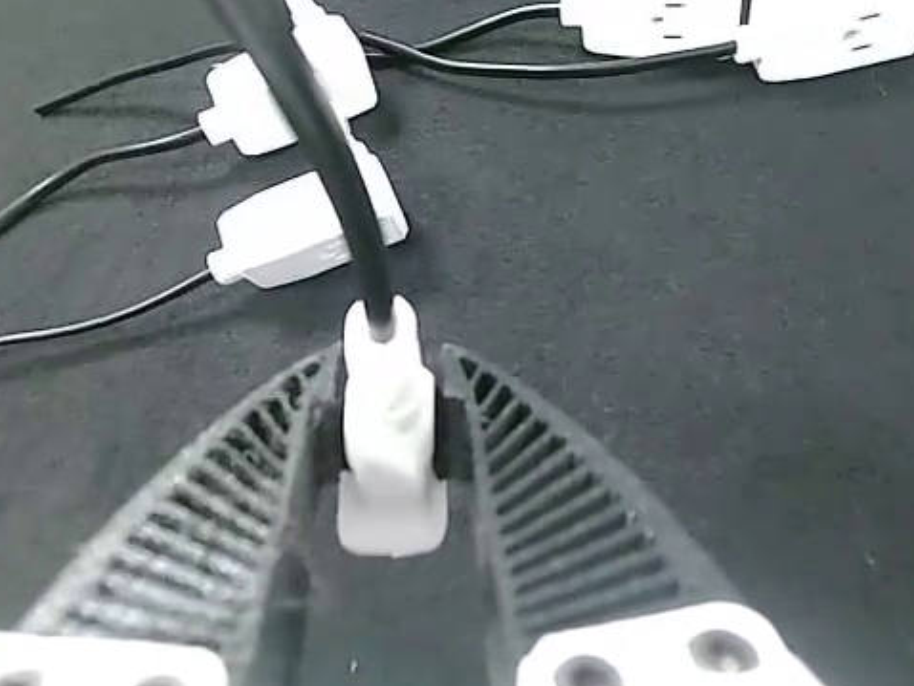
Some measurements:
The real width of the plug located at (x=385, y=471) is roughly 0.013 metres.
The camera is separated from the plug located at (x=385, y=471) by 0.121 metres.
